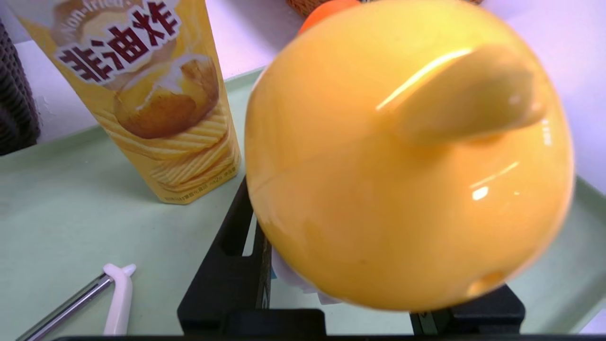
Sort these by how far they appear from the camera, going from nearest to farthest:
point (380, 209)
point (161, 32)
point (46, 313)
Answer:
point (380, 209), point (161, 32), point (46, 313)

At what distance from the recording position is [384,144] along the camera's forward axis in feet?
0.203

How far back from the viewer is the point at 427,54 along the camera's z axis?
0.208 feet

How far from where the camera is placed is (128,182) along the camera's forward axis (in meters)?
0.211

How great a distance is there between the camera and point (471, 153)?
0.063 metres

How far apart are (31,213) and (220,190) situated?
0.121 metres

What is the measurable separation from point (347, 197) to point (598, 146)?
0.975ft

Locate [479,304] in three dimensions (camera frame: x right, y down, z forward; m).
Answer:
(0.047, 0.035, 0.079)

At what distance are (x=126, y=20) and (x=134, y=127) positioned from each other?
4.9cm

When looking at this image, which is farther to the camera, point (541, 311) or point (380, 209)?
point (541, 311)

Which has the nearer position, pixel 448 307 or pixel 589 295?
pixel 448 307

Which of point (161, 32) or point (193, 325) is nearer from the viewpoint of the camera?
point (193, 325)

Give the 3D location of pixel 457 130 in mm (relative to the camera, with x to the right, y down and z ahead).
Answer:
(28, -7, 55)

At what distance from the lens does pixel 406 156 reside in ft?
0.202

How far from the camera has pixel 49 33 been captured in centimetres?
9.6

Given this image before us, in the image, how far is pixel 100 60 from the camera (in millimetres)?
108

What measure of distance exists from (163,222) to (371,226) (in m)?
0.169

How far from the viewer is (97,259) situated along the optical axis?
0.591ft

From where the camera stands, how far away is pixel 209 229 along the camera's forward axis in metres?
0.194

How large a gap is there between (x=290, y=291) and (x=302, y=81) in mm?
136

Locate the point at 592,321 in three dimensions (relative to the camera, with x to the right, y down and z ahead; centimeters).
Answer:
(16.3, 8.4, 17.1)

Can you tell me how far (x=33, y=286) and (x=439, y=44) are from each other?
22.8 centimetres

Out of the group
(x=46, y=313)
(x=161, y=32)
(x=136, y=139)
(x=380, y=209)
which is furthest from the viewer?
(x=46, y=313)
